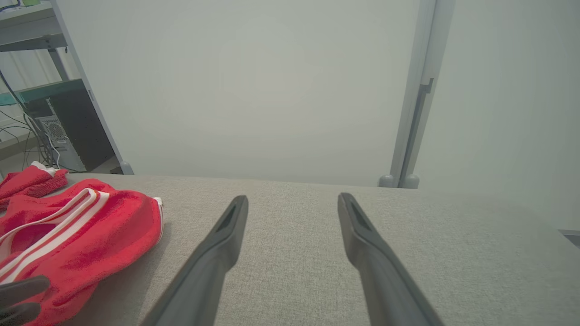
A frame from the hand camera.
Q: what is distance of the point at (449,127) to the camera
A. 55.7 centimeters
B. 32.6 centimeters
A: A.
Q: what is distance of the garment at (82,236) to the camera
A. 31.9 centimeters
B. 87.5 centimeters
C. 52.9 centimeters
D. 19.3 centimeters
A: D.
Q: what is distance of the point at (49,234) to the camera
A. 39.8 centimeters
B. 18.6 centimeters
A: B.
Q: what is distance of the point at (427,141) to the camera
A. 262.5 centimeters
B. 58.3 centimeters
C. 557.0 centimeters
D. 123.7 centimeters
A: B.
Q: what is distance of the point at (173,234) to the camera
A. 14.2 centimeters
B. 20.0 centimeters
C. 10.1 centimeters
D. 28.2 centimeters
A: D.
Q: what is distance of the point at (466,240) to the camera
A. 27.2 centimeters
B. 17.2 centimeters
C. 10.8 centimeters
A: A.
